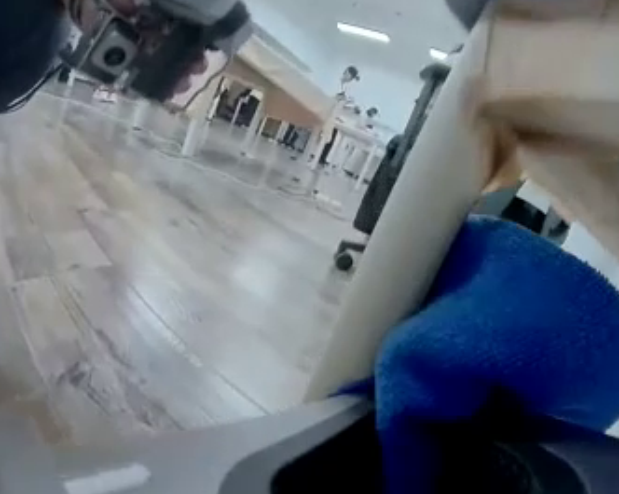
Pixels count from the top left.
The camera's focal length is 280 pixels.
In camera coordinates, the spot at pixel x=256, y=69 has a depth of 168.0 cm.
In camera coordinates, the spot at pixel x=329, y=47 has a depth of 525.5 cm.
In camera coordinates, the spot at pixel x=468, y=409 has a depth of 6.5 cm.
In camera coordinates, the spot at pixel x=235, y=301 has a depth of 62.0 cm.
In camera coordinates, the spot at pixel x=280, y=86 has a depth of 186.9 cm.
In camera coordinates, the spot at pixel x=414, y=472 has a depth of 6.8 cm.
